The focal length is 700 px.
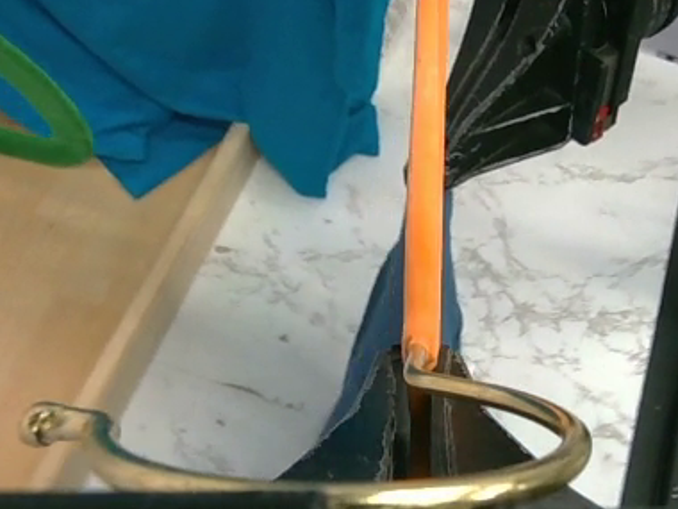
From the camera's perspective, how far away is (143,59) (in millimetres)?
606

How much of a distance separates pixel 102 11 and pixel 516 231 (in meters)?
0.390

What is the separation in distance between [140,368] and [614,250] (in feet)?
1.406

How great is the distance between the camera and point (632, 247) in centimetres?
63.6

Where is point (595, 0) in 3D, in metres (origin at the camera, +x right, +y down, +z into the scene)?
(0.102, -0.101, 0.271)

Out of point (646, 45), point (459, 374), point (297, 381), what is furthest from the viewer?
point (646, 45)

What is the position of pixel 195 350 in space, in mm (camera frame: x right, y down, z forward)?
(-116, 79, 589)

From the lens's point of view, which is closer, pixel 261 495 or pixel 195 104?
pixel 261 495

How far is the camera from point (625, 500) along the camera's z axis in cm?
52.4

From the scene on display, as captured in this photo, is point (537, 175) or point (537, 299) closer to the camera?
point (537, 299)

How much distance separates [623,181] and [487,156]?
412 mm

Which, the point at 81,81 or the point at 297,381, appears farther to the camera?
the point at 81,81

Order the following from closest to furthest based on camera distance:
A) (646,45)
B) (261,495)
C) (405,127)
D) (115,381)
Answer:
(261,495), (115,381), (405,127), (646,45)

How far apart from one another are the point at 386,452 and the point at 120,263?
0.564 meters

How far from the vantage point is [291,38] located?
539 mm

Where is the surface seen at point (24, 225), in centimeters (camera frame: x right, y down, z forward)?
(-26.9, -2.4, 64.1)

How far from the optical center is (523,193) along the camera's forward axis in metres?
0.664

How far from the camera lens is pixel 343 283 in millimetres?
618

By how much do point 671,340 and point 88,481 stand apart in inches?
19.41

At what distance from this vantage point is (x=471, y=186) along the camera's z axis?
2.190 feet

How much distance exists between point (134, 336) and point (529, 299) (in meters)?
0.328

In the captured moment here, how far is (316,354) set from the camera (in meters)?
0.586

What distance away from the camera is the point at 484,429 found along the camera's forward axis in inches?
3.89
